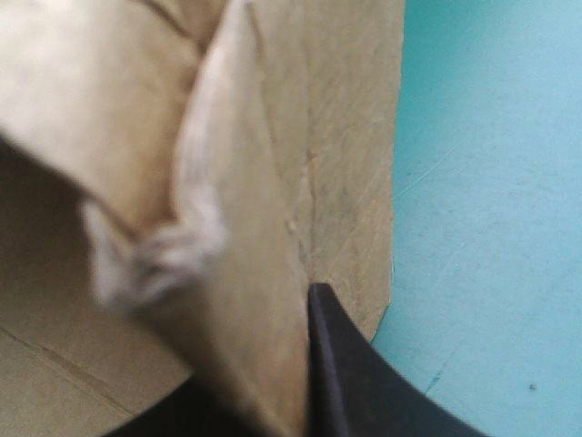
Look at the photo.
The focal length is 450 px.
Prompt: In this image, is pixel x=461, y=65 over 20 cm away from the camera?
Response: yes

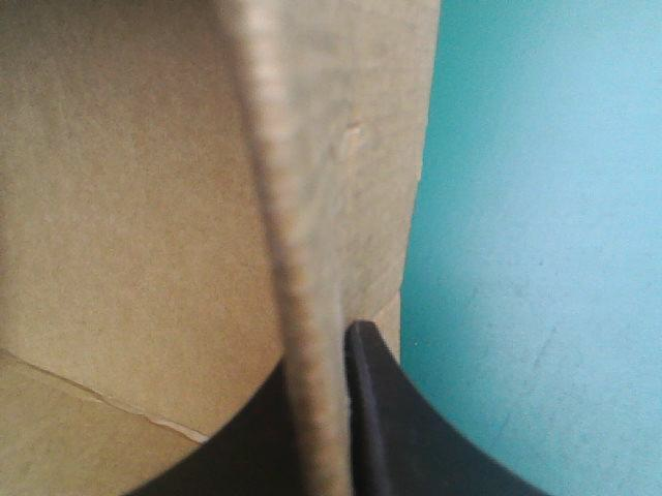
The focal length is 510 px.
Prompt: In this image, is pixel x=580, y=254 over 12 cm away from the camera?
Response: yes

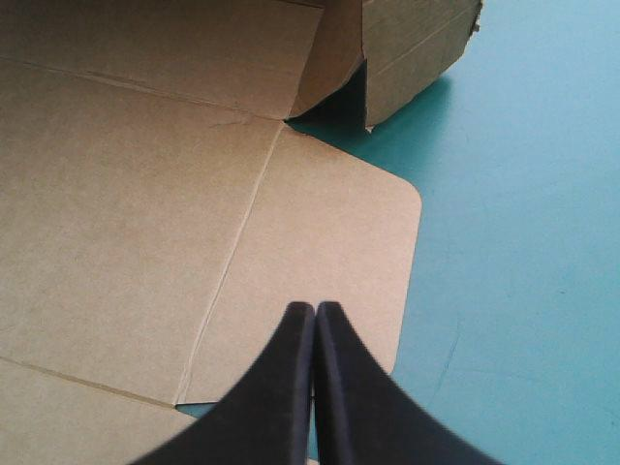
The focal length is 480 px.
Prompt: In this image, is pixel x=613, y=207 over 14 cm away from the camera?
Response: yes

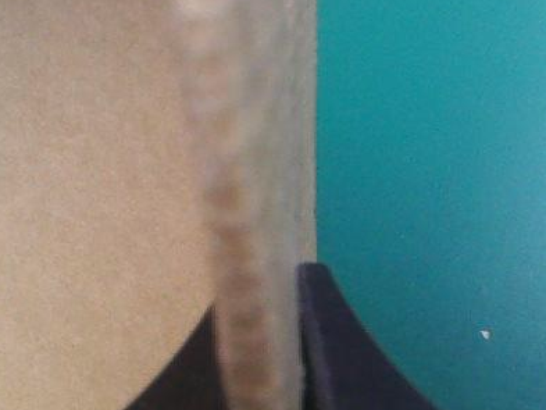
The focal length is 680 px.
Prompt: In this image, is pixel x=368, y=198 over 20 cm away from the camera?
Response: yes

